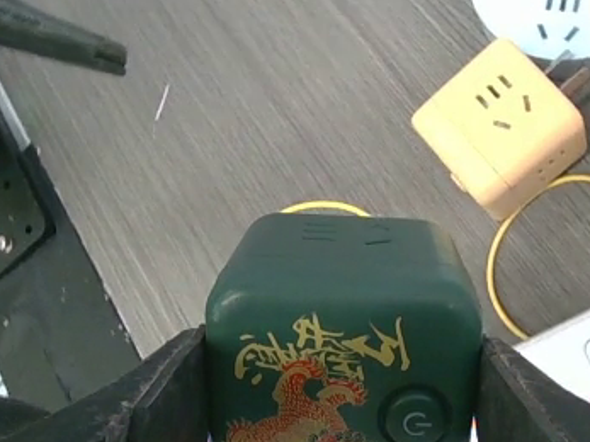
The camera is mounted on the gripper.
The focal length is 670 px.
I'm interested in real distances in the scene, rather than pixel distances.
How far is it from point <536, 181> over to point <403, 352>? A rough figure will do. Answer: Approximately 20 centimetres.
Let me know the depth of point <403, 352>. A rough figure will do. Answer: Approximately 13 centimetres.
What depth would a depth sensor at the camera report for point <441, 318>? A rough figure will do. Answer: Approximately 13 centimetres.
